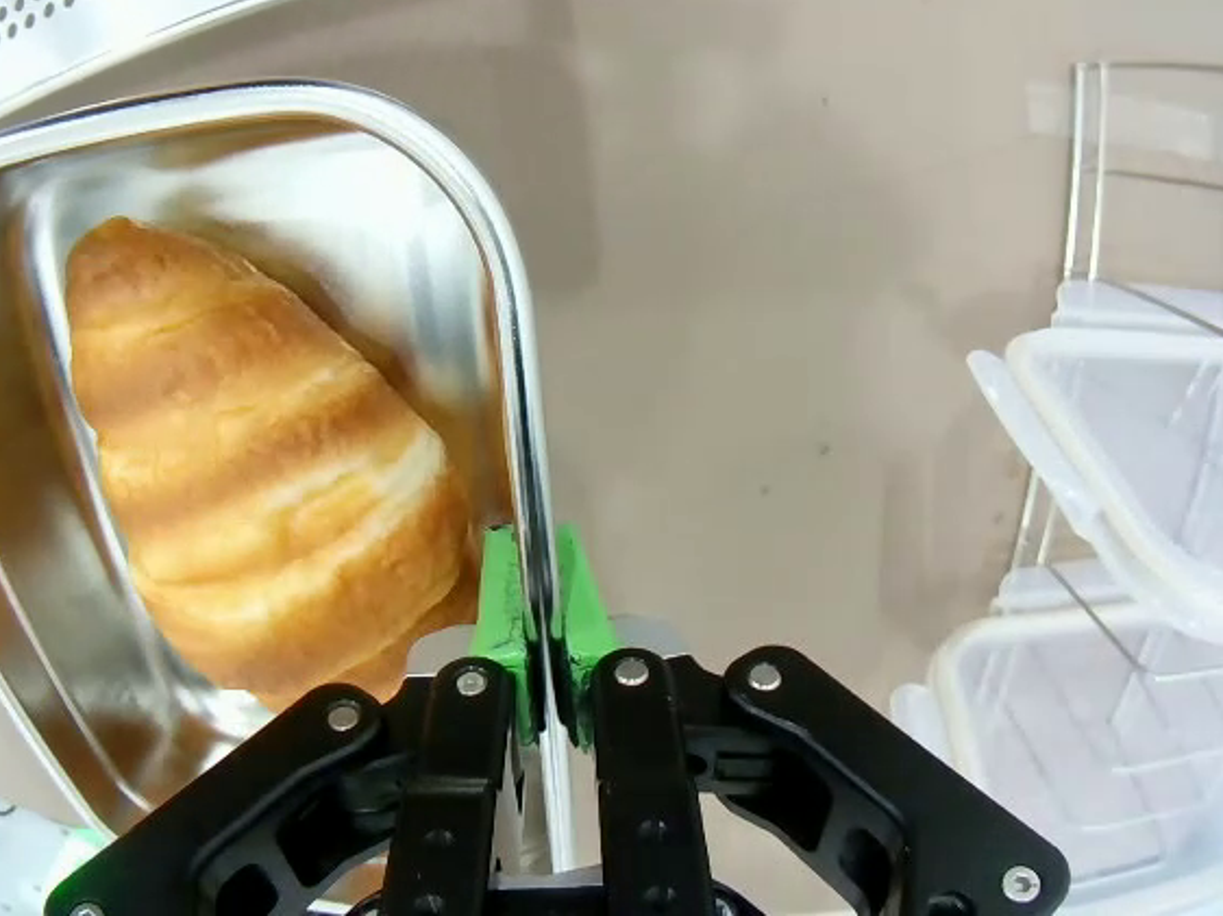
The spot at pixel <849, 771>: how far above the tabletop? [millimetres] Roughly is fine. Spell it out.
Two hundred millimetres
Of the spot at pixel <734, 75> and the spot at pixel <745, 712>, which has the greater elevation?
The spot at pixel <745, 712>
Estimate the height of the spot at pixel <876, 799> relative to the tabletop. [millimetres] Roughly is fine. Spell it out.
Two hundred five millimetres
